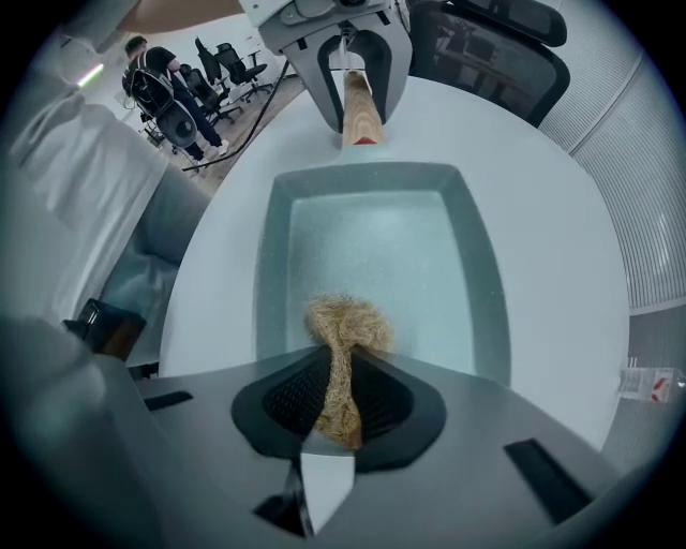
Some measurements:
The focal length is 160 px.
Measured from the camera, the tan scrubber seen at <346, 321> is 10.9 cm away.
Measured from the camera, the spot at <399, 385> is 6.1 cm away.
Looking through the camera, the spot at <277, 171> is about 16.1 cm away.
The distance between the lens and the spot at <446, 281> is 10.8 cm.
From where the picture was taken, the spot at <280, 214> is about 12.2 cm away.
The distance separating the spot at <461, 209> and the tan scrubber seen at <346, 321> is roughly 12.5 cm.
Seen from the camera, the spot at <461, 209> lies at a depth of 11.0 cm.
